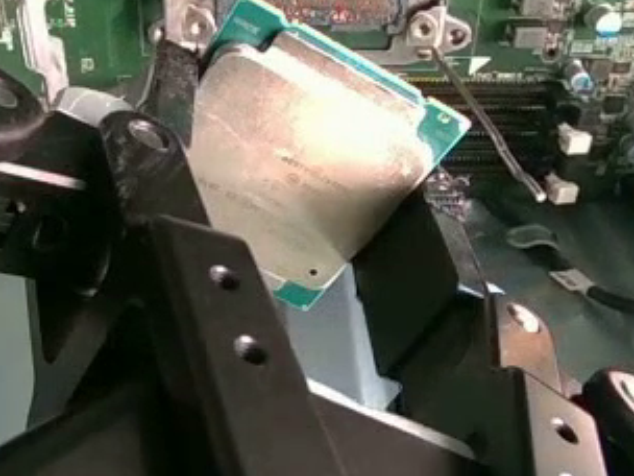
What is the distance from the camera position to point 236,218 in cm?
14.8

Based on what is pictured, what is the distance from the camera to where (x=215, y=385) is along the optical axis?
74mm

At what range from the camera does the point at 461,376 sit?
114mm

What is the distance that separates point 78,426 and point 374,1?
0.208 m

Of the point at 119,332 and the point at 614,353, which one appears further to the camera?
the point at 614,353

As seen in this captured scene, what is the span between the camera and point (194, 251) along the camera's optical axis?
0.089 metres

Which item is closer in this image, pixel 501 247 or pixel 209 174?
pixel 209 174

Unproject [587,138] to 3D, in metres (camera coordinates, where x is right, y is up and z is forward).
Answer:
(0.086, 0.032, 0.274)

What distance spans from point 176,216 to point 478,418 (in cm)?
4.4

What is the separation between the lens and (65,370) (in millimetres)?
101

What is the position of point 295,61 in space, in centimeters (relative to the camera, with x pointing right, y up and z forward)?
(-0.4, 2.9, 13.6)

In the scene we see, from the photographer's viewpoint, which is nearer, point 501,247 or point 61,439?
point 61,439

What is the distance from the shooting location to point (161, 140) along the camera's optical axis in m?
0.115

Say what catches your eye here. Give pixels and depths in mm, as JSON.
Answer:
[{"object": "cpu", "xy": [313, 147], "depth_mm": 141}]

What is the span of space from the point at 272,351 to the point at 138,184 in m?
0.034

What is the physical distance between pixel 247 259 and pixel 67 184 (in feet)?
0.101

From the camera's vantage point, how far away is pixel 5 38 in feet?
0.840

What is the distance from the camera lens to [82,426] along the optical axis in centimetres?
7.2
